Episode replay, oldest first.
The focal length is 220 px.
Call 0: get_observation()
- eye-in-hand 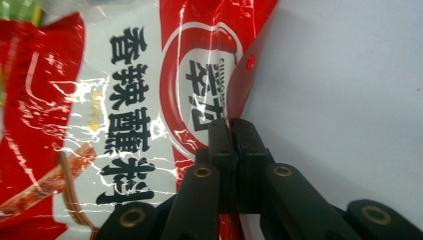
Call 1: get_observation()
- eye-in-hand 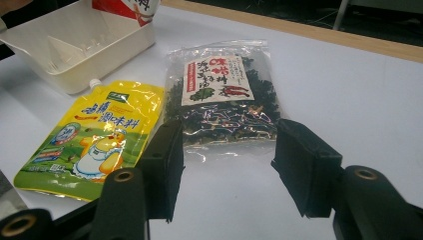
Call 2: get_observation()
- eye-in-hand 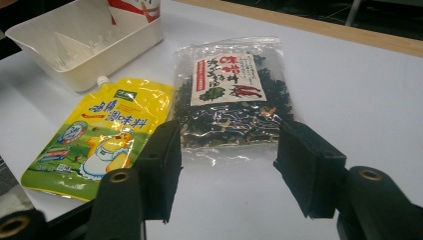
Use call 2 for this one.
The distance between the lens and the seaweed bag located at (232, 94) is twenty-nine centimetres.
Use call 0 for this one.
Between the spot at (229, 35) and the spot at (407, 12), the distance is eleven centimetres.
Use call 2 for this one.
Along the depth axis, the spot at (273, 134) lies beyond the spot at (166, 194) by eighteen centimetres.
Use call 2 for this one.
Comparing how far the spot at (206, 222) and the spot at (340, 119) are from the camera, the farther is the spot at (340, 119).
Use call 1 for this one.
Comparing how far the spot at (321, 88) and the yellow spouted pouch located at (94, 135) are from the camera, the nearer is the yellow spouted pouch located at (94, 135).
